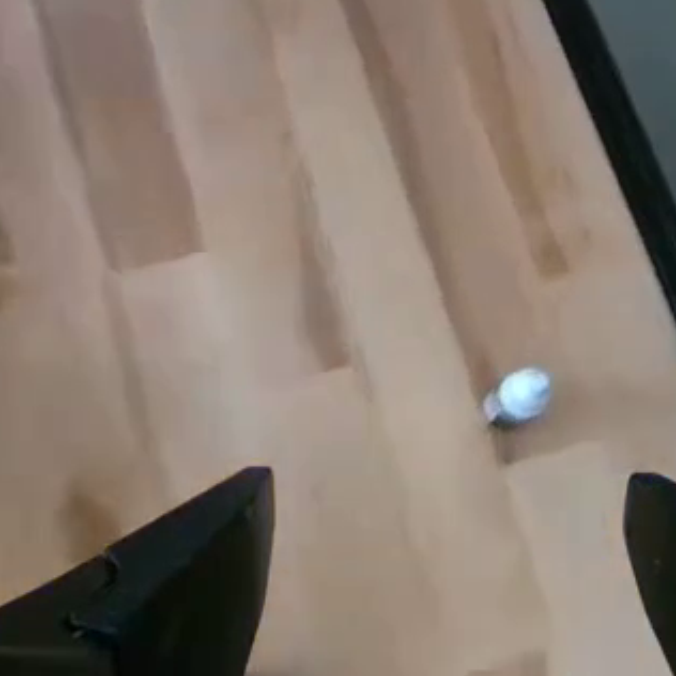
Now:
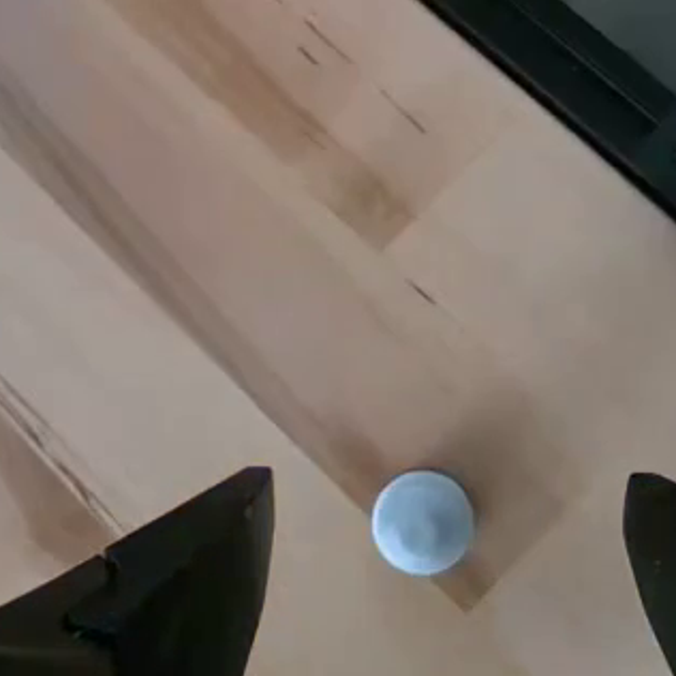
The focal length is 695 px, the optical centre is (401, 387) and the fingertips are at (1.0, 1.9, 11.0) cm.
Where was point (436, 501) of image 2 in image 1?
[537, 387]
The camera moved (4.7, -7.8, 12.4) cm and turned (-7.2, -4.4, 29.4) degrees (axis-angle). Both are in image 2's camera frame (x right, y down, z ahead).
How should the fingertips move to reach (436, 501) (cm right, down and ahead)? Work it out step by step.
Same point in image 1: (537, 387)
Lens distortion: small
Without the rotation = (537, 387) rotated by (7.2, 4.4, -29.4) degrees = (553, 219)
Disparity in y = 219 - 501 = -282 px
Pixels from centre = 219 - 387 = -168 px
Depth = (focal length * move down - pixels from centre * move ahead) / disparity = (695 * (-7.8) - (-168) * 12.4) / (-282) = (-5421 - (-2083.2)) / (-282) = -3337.8 / (-282) = 11.8 cm
Right of the camera = (x - centre x) * depth / focal length = (436 - 401) * 11.8 / 695 = 0.6 cm
Down from the camera = (y - centre y) * depth / focal length = (501 - 387) * 11.8 / 695 = 1.9 cm
Offset = (right, down, depth) - fingertips = (0.6, 1.9, 11.8) - (1.0, 1.9, 11.0) = (-0.4, 0.0, 0.8) cm
Would closing now pinch that exact spot? maybe
